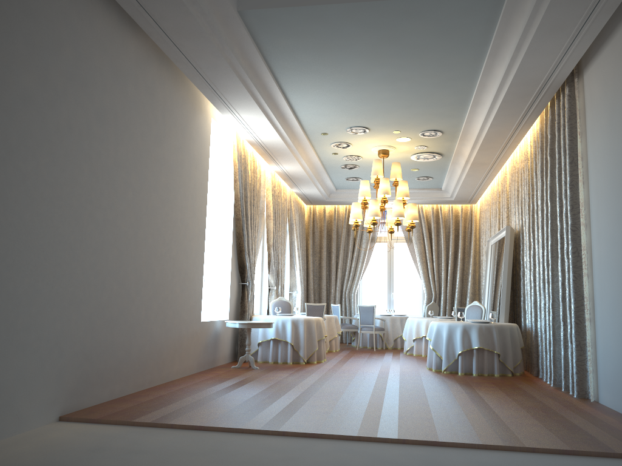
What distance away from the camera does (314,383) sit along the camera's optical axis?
740 centimetres

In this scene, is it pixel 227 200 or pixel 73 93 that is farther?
pixel 227 200

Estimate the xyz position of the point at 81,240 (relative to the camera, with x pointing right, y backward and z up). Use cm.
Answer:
(-223, -523, -7)

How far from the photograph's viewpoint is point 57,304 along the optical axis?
4863 mm

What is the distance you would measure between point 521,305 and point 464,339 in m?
1.72

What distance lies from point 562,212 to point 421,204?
8310 millimetres

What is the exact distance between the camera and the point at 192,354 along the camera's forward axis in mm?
8002

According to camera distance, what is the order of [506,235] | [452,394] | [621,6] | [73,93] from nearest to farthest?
[73,93] < [621,6] < [452,394] < [506,235]

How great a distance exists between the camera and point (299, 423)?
485cm

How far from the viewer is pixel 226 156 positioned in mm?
10118

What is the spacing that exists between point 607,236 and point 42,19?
6184 mm

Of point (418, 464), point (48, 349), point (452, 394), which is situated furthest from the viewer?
point (452, 394)

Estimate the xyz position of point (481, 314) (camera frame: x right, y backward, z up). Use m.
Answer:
(3.31, -10.42, -1.57)

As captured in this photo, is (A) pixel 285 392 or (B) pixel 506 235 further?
(B) pixel 506 235

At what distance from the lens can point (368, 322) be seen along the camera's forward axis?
522 inches

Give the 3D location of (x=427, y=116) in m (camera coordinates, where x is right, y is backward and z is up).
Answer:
(2.00, -9.21, 2.00)

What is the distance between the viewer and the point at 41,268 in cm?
465

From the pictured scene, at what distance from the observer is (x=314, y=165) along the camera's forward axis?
12394 millimetres

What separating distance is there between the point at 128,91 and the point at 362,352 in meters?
8.37

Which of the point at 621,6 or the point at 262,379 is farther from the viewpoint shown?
the point at 262,379

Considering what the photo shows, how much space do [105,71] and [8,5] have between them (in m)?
1.42

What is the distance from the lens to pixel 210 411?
17.4ft

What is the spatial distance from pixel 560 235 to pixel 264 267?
6921 millimetres
